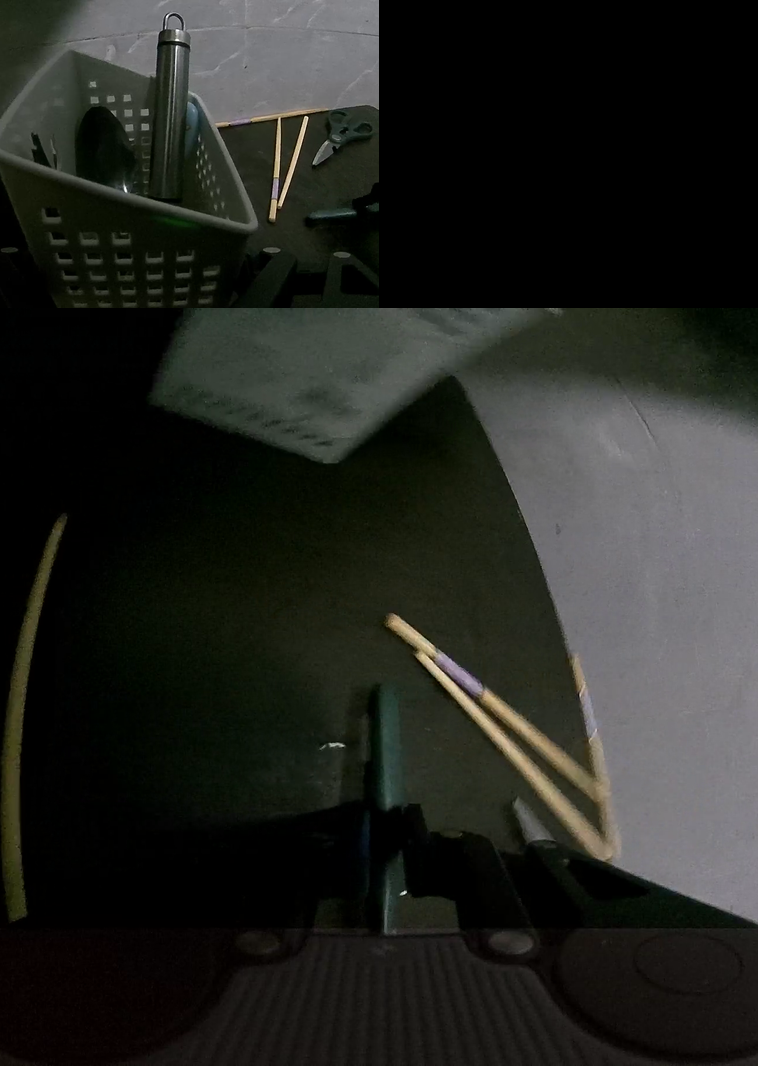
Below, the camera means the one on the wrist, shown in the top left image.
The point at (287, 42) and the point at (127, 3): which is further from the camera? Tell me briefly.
Probably the point at (287, 42).

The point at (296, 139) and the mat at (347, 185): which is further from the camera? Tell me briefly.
Probably the point at (296, 139).

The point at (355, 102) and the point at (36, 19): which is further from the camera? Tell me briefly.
Probably the point at (355, 102).

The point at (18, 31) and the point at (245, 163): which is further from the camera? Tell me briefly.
Probably the point at (245, 163).

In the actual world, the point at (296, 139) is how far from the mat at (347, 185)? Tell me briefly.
About 10.9 cm, straight-line.

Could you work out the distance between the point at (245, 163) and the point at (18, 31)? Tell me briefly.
It comes to 29.7 cm.

